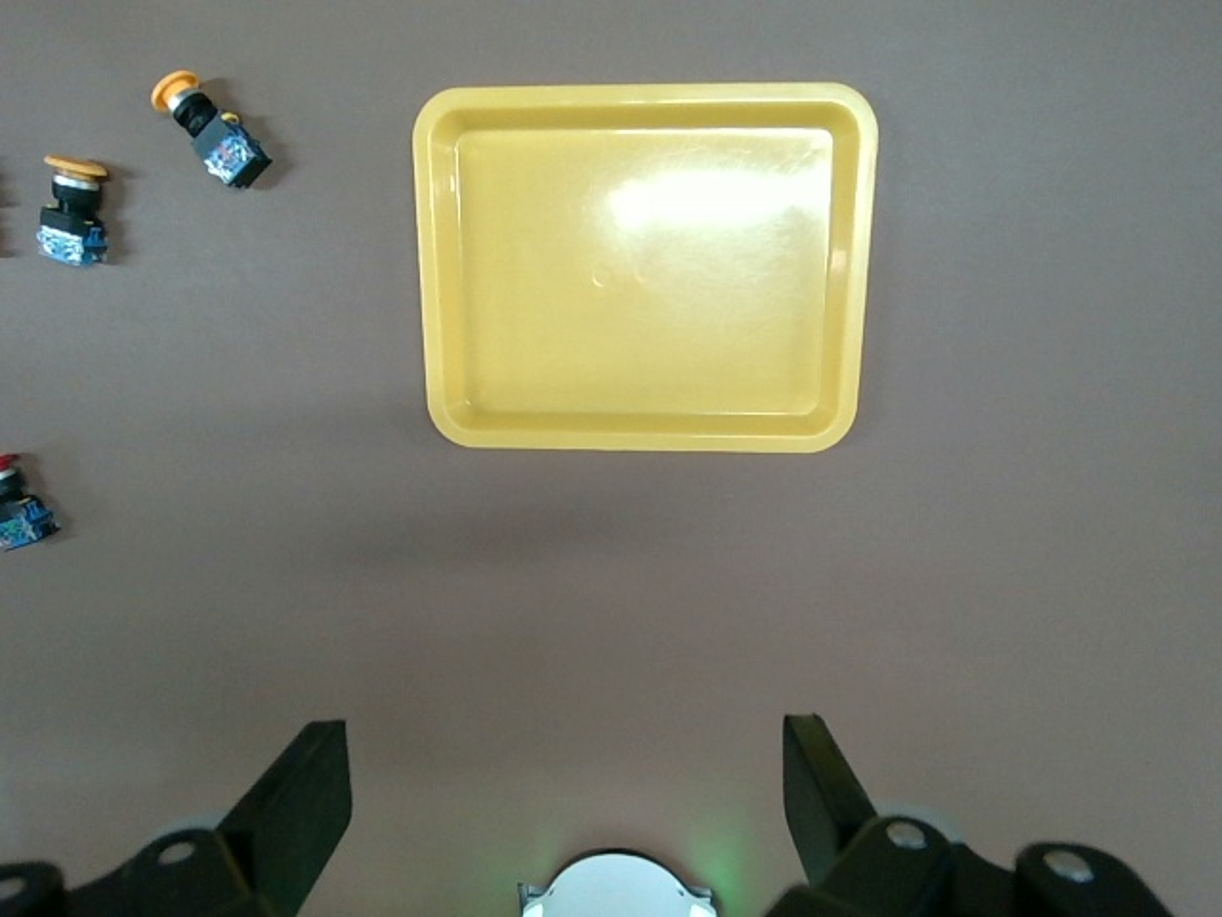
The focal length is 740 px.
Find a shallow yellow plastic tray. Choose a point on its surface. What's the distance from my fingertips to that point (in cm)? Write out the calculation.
Where the fingertips would meet: pixel (566, 730), depth ≈ 16.4 cm
Shallow yellow plastic tray: pixel (642, 253), depth ≈ 56.9 cm
Forward = object depth - fingertip depth = 56.9 - 16.4 = 40.5 cm
Right of the fingertips ≈ 3.2 cm
Down from the fingertips ≈ -22.0 cm
Straight-line distance = √(forward² + right² + down²) = √(40.5² + 3.2² + (-22.0)²) = 46.2 cm
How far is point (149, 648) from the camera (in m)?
0.69
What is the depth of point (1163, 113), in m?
0.52
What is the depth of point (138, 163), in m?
0.58
